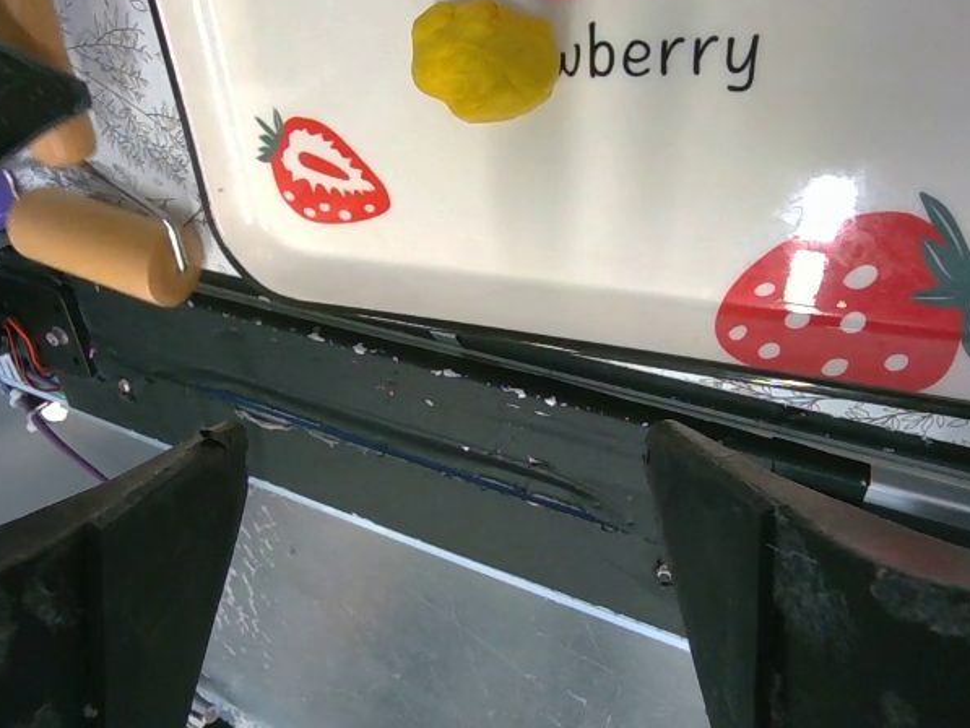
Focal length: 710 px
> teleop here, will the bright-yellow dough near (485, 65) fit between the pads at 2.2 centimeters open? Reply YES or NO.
NO.
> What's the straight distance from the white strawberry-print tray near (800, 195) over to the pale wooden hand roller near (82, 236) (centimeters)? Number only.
31.0
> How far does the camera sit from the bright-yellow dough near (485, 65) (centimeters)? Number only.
21.7
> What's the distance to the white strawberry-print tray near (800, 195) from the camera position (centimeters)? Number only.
21.8
